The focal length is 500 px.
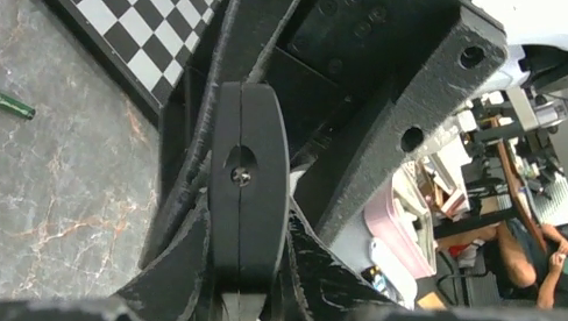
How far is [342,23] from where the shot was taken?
0.576 feet

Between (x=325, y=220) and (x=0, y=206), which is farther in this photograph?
(x=0, y=206)

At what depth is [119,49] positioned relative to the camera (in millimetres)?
479

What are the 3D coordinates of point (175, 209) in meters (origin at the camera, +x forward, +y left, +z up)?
(0.156, 0.034, -0.015)

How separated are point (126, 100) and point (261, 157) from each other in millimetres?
436

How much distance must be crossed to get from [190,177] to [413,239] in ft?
2.70

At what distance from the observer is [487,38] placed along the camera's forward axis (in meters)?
0.16

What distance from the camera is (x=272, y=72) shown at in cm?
19.1

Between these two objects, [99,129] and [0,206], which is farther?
[99,129]

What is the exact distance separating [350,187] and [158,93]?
0.38 metres

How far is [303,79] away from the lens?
191 millimetres

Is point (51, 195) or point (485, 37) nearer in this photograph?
point (485, 37)

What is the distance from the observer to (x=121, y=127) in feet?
1.56

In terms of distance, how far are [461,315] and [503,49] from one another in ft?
0.48

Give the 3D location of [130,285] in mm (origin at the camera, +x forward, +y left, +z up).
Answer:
(81, 25, -20)

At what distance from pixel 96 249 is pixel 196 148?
292 mm

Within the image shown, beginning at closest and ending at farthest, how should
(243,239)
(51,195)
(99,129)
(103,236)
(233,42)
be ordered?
(243,239)
(233,42)
(51,195)
(103,236)
(99,129)

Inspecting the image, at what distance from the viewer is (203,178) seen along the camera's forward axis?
6.15 inches

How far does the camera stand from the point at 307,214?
182 mm

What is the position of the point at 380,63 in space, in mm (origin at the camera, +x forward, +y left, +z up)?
(184, -35, 36)

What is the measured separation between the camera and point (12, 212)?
0.35 metres

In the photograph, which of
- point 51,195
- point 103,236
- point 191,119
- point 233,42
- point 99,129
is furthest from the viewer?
point 99,129
